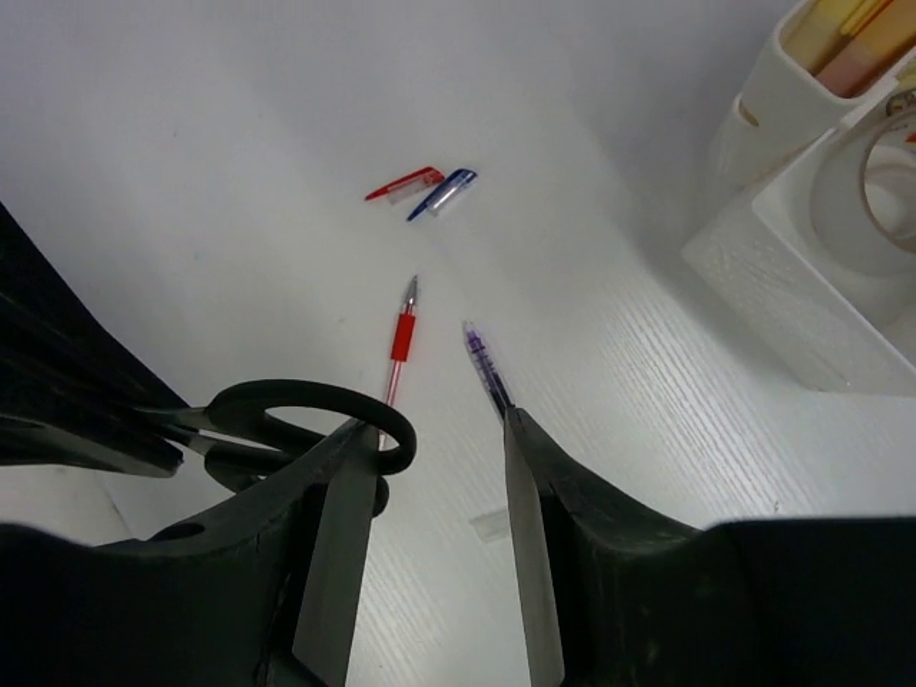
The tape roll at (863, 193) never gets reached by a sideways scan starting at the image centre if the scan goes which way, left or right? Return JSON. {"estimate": "left"}
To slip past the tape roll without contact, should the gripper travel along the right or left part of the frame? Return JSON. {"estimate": "left"}
